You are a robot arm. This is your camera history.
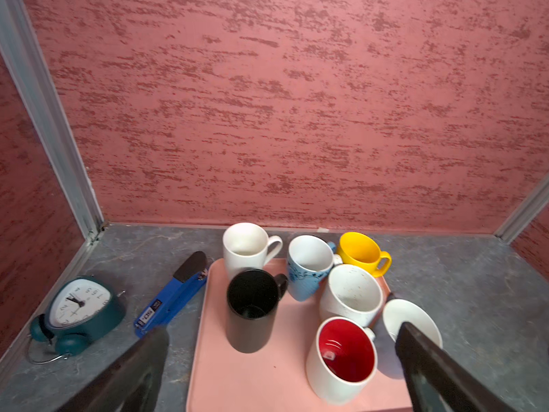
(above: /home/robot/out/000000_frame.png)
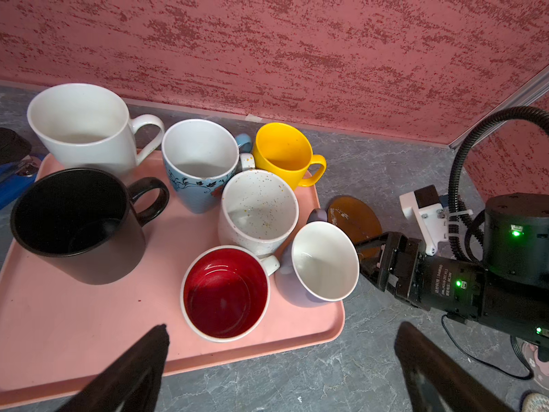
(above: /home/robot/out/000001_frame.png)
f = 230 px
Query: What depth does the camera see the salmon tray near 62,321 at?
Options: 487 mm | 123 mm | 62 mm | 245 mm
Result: 245 mm
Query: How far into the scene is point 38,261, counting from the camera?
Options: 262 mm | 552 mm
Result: 262 mm
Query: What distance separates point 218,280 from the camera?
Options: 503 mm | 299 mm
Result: 299 mm
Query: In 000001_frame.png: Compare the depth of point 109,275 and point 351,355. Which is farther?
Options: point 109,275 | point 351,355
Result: point 351,355
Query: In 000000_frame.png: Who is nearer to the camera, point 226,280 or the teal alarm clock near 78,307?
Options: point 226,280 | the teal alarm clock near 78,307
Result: the teal alarm clock near 78,307
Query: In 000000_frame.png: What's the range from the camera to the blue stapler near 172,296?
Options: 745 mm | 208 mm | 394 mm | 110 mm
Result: 394 mm
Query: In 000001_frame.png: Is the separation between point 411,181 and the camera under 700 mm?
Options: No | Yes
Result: Yes
